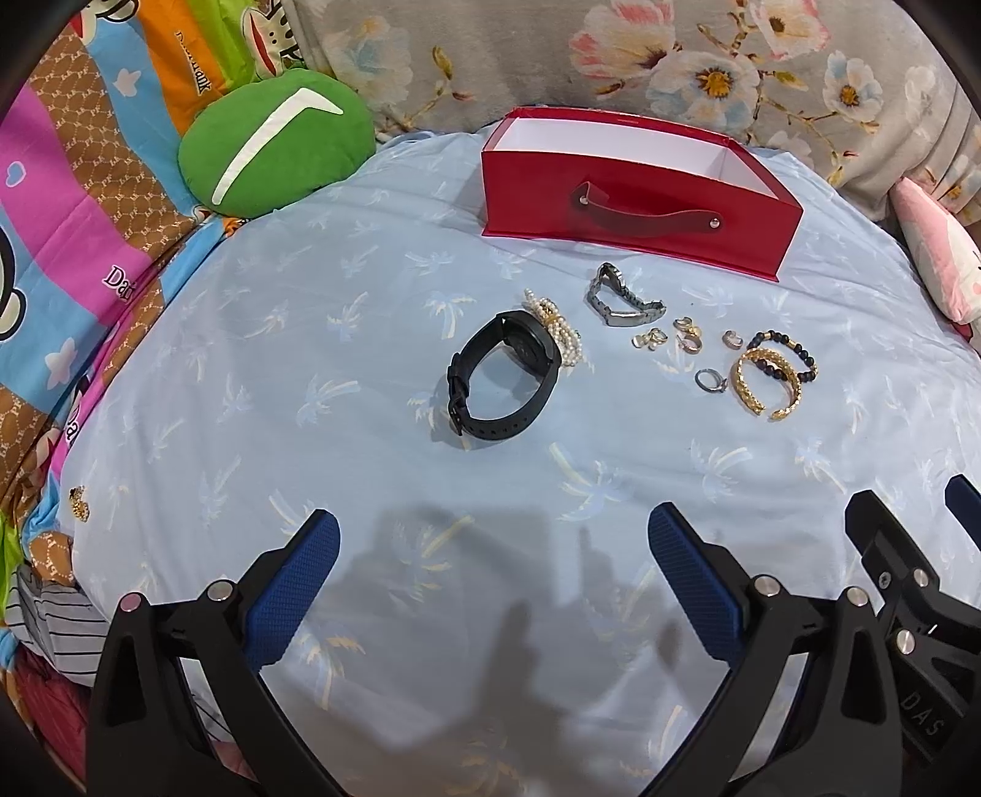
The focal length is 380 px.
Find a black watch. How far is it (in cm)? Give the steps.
Position in the image: (515, 327)
Edges: (452, 427), (549, 334)
Apparent size = √((549 - 452)² + (427 - 334)²) = 134 px
Real size ≈ 7.7 cm
Distance = focal length × real size / apparent size = 380 × 7.7 / 134 = 21.8 cm
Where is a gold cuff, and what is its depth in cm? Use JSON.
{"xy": [774, 358], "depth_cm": 23.2}
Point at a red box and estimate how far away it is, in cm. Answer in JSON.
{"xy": [611, 178], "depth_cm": 28.3}
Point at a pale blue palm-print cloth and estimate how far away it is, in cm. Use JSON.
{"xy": [495, 634], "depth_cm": 15.8}
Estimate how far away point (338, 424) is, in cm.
23.6
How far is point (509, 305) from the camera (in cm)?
29.3
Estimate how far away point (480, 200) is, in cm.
41.5
